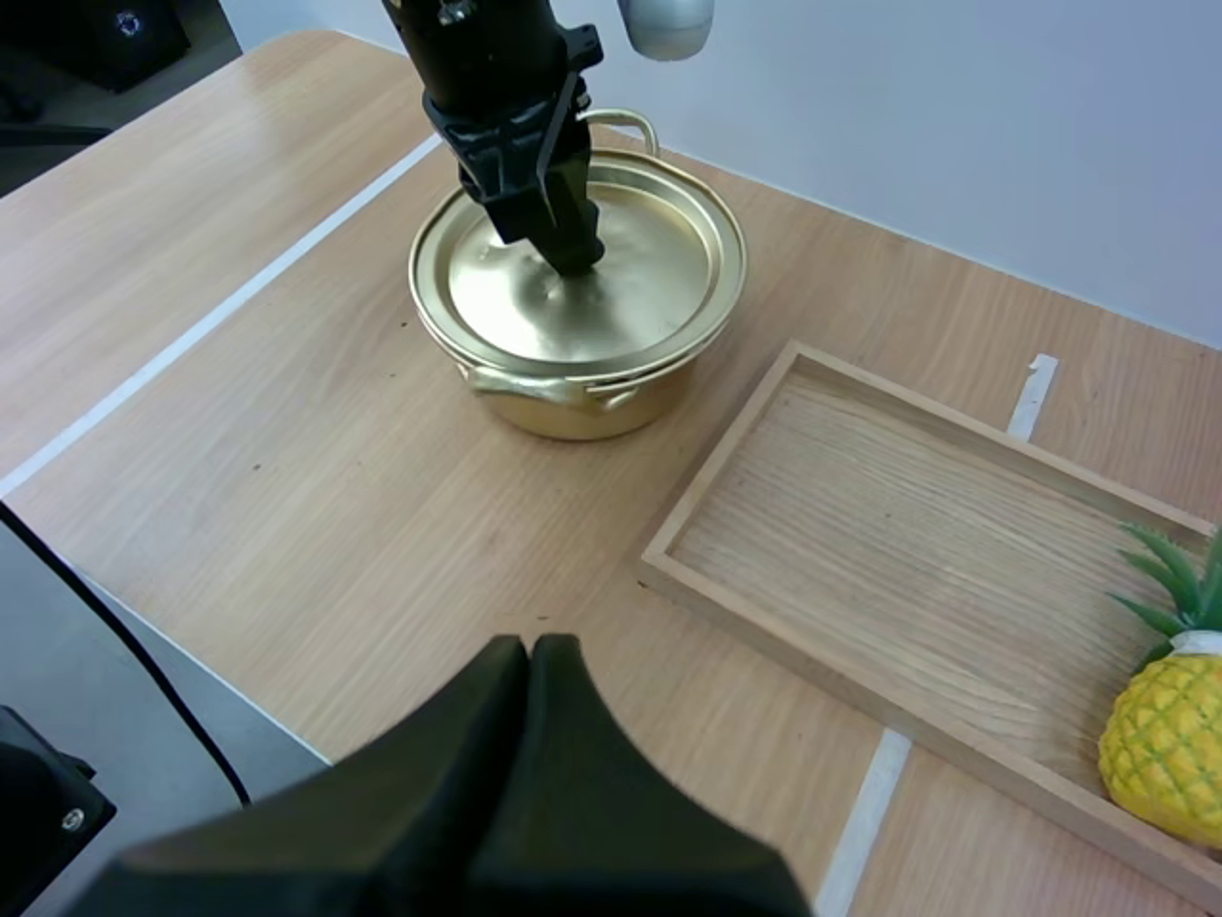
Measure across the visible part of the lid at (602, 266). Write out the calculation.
True size ~ 16.7 cm
Endpoints: (422, 319), (738, 228)
Size in the image = sqrt((738 - 422)**2 + (319 - 228)**2) = 329 px
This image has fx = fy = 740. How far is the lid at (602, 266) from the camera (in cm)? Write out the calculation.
Distance from the camera = focal length * true size / size in the image = 740 * 16.7 / 329 = 37.6 cm
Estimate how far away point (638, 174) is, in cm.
40.8
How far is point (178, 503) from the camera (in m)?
0.382
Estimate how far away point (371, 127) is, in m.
0.566
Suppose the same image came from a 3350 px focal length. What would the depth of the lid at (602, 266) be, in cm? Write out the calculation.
Distance from the camera = focal length * true size / size in the image = 3350 * 16.7 / 329 = 170.0 cm
